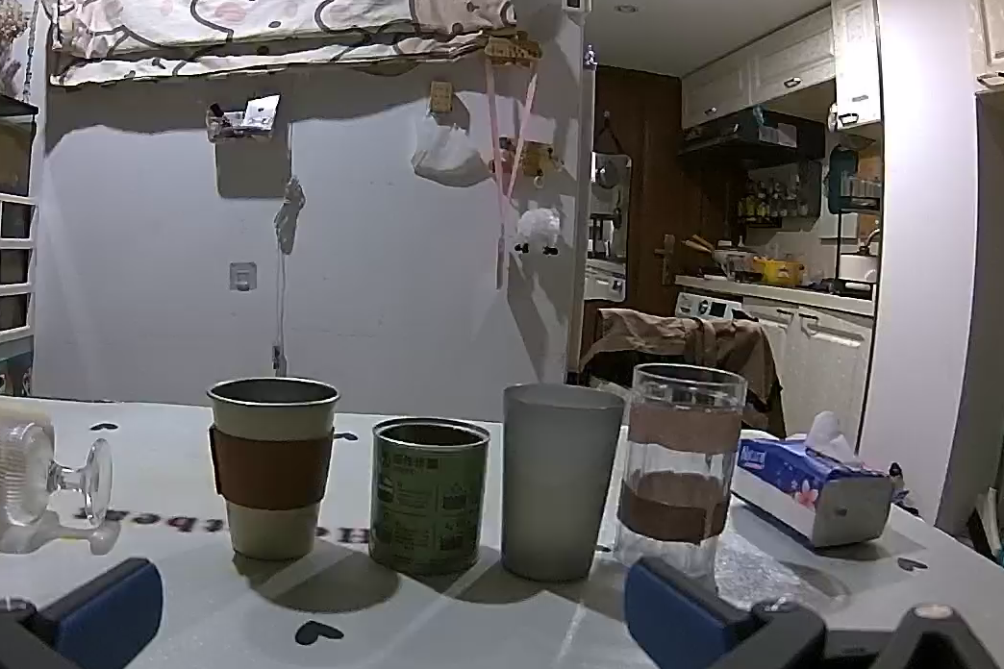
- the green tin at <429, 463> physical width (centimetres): 7
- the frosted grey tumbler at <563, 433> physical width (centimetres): 6
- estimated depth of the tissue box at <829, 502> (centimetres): 45
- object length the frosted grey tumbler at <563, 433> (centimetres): 12
